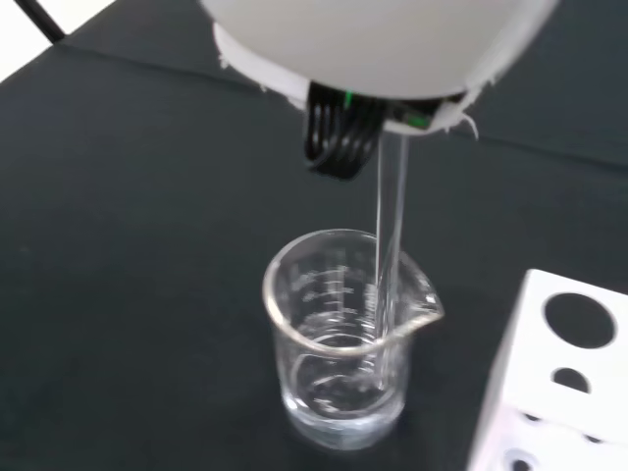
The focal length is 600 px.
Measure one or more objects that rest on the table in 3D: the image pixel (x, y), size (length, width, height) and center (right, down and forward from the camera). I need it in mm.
clear glass beaker: [343, 386], [68, 65, 96], [14, 55, 289] mm

